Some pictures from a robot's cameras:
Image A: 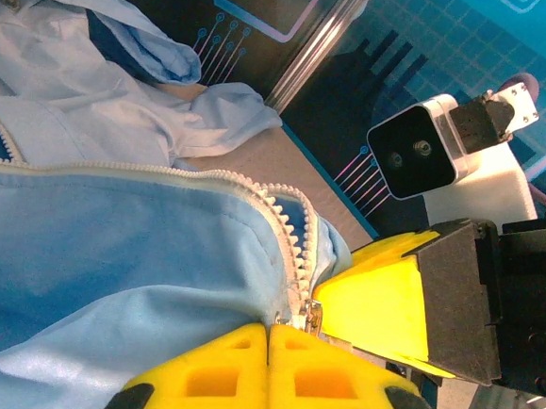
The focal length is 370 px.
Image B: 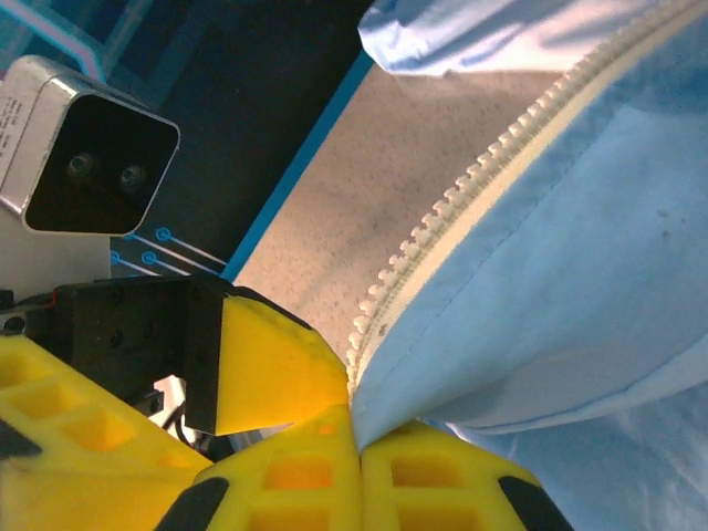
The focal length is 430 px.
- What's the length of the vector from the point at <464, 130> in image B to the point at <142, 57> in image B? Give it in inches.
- About 14.8 inches apart.
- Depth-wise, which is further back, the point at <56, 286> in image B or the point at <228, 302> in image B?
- The point at <228, 302> in image B, by depth.
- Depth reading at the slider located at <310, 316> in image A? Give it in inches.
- I'd say 4.6 inches.
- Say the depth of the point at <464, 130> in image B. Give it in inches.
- About 14.4 inches from the camera.
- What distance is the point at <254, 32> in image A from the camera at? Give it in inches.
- It's 29.9 inches away.
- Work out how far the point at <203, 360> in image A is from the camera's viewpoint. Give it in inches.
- 2.8 inches, roughly.
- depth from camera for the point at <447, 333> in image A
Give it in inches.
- 4.9 inches, roughly.
